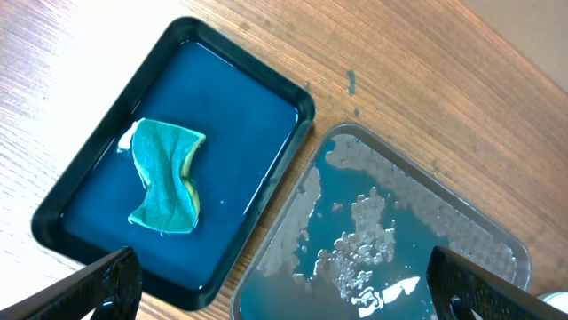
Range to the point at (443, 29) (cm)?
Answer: ~44.8cm.
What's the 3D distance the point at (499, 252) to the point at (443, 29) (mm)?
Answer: ~359mm.
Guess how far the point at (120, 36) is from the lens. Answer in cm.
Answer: ~32.1cm.
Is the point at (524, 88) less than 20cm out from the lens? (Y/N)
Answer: N.
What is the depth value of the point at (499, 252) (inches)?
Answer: ~17.6in.
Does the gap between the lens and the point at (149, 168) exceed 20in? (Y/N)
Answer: N.
